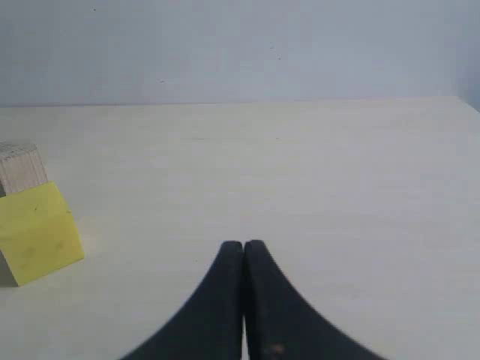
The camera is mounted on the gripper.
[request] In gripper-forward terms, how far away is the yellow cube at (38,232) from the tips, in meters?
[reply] 0.188 m.
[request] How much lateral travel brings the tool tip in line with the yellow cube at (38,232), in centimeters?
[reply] Left: 17.5 cm.
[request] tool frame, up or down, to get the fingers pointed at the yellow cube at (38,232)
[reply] Down.
